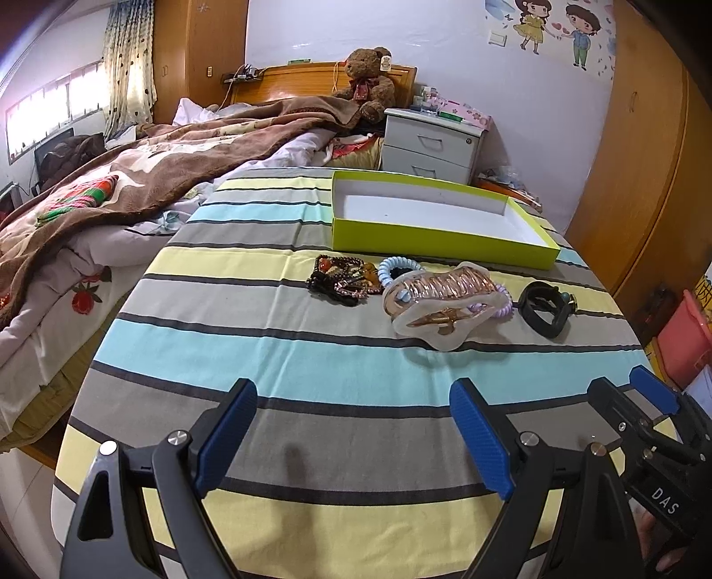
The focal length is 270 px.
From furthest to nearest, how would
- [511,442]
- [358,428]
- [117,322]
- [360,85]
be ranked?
[360,85] > [117,322] > [358,428] > [511,442]

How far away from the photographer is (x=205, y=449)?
0.066 metres

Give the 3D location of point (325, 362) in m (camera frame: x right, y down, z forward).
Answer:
(-0.017, 0.035, 0.170)

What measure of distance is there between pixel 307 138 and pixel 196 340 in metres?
0.816

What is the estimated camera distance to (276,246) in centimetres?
25.3

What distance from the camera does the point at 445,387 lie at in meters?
0.163

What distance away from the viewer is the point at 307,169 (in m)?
0.425

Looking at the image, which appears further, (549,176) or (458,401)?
(549,176)

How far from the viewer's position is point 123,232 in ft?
1.160

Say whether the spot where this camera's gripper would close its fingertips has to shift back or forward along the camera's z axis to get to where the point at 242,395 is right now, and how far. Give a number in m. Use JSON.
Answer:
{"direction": "back", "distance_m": 0.031}

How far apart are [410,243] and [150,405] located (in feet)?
0.818

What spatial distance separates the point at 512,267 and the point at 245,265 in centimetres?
28.2

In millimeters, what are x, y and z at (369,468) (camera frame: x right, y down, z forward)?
(9, 84, 124)

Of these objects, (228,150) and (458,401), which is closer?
(458,401)

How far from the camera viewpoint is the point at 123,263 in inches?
14.71

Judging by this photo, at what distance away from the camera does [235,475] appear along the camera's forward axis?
0.367ft

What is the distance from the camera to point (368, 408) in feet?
0.492

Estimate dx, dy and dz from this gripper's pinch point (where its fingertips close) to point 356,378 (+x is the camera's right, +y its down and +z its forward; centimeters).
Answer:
(0.3, 0.9, 3.3)

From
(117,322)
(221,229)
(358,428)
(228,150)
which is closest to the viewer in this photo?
(358,428)

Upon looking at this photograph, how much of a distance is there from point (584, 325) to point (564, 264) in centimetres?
12.6

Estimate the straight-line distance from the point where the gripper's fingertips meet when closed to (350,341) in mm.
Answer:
54

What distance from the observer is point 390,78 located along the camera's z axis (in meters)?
1.069

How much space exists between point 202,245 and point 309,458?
0.756ft

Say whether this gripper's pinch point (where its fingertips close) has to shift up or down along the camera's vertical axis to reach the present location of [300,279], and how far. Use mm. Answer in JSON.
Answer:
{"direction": "up", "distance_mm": 57}

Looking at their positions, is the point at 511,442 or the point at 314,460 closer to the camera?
the point at 511,442

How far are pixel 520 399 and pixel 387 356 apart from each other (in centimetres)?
10.2

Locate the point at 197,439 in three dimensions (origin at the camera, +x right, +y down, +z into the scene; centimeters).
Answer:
(-4.8, 4.2, 6.9)
